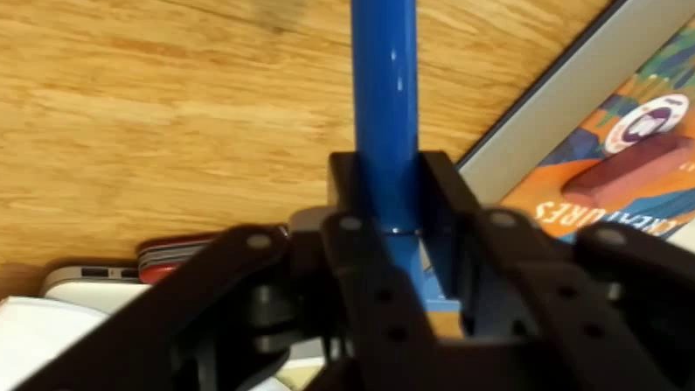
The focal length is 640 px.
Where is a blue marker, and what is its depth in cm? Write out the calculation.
Position in the image: (383, 23)
Edge pixels: (352, 56), (416, 55)
Span in pixels = √((416 − 352)² + (56 − 55)²) = 64 px
Real span ≈ 1.6 cm
Depth = focal length × real span / span in pixels = 640 × 1.6 / 64 = 16.0 cm
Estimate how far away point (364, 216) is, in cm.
12.9
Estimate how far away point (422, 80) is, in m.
0.269
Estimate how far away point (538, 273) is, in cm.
10.1
